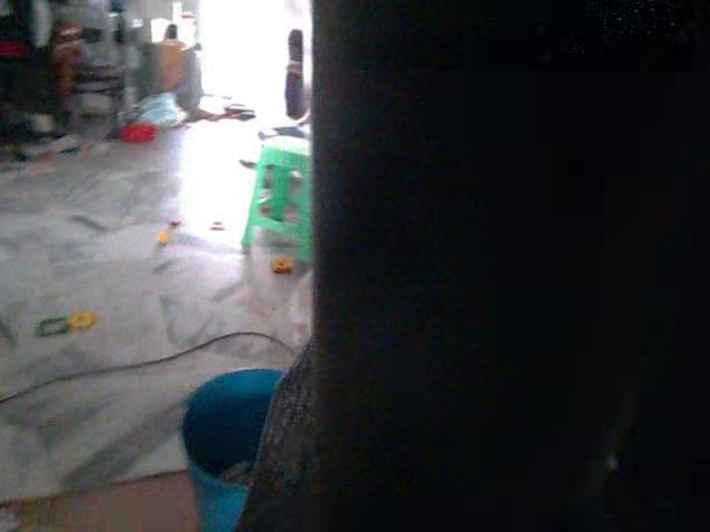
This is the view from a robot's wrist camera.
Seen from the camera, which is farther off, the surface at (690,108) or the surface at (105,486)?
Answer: the surface at (105,486)
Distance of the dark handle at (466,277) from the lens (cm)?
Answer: 5.3 cm
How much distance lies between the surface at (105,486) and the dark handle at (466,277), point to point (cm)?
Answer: 105.2 cm
